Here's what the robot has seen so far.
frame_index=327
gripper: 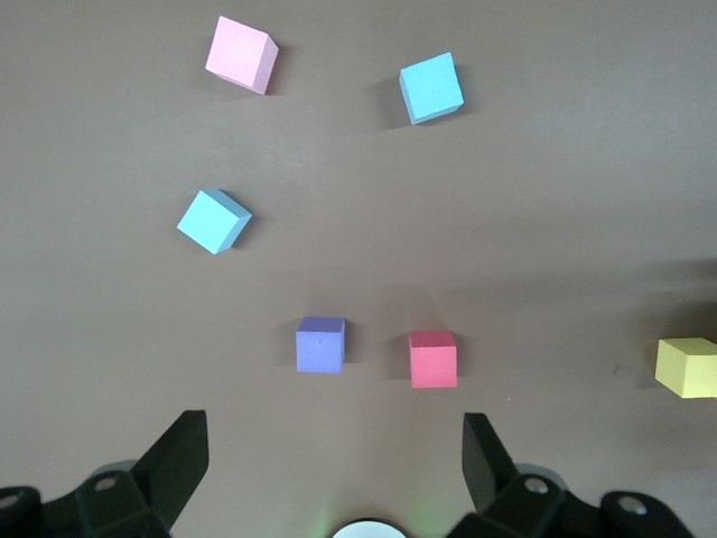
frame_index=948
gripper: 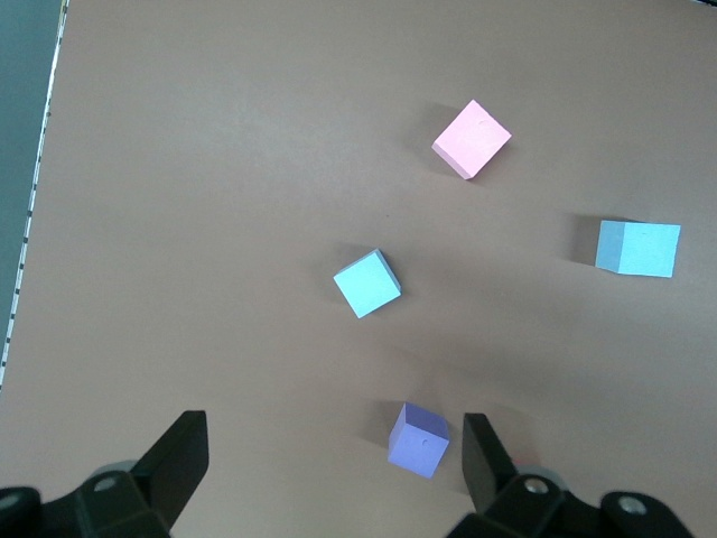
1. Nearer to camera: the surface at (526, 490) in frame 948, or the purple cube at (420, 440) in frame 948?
the surface at (526, 490) in frame 948
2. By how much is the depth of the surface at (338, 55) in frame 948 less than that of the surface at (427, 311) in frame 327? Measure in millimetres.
85 mm
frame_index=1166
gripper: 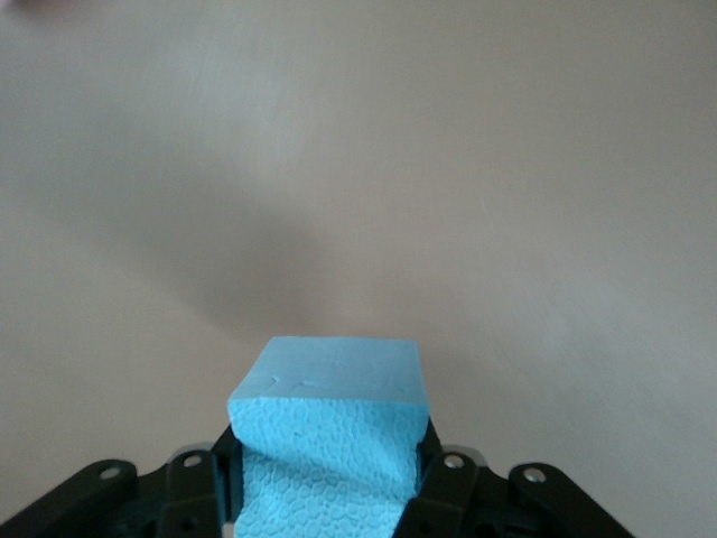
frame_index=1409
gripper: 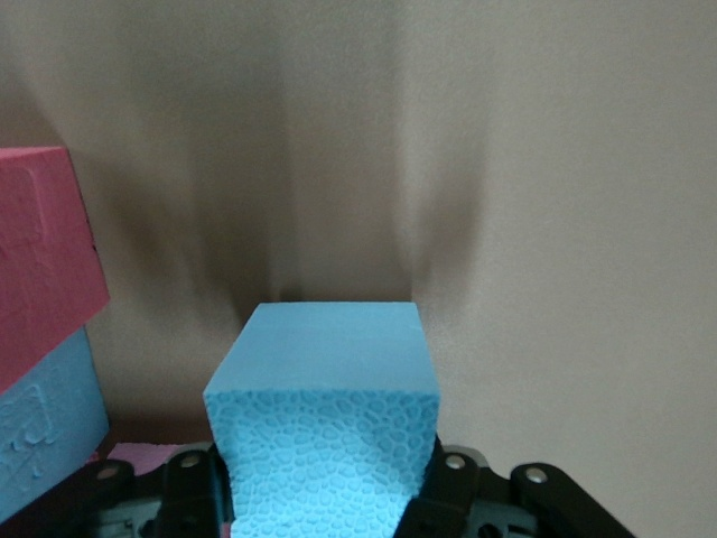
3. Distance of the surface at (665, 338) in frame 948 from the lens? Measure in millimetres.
562 mm
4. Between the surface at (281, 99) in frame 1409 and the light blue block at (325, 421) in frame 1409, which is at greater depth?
the surface at (281, 99) in frame 1409
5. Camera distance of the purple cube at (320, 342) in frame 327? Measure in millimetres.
586 mm
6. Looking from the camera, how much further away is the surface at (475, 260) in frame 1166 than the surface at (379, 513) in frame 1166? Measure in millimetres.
146 mm
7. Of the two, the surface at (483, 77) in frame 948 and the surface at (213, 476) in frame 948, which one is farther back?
the surface at (213, 476) in frame 948
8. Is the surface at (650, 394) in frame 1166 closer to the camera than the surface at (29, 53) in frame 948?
yes
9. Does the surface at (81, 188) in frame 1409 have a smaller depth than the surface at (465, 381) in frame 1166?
yes
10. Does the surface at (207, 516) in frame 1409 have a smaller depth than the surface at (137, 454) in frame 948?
yes
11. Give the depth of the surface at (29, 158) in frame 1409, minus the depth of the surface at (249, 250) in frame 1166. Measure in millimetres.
-149 mm
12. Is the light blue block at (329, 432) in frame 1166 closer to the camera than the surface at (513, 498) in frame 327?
no
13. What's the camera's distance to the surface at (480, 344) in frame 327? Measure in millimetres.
638 mm
